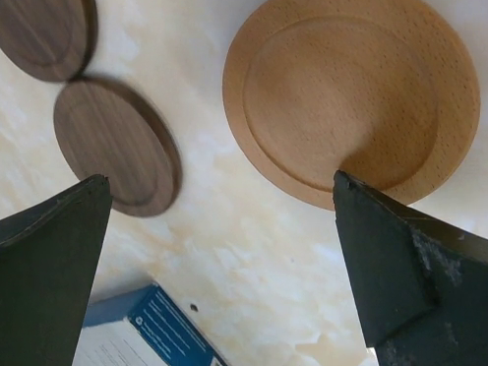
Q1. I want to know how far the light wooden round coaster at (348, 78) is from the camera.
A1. 126 mm.

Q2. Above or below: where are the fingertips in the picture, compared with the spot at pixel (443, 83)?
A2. Below.

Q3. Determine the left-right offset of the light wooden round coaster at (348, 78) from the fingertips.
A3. 42 mm to the right.

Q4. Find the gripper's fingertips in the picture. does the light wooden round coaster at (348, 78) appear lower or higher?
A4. Higher.

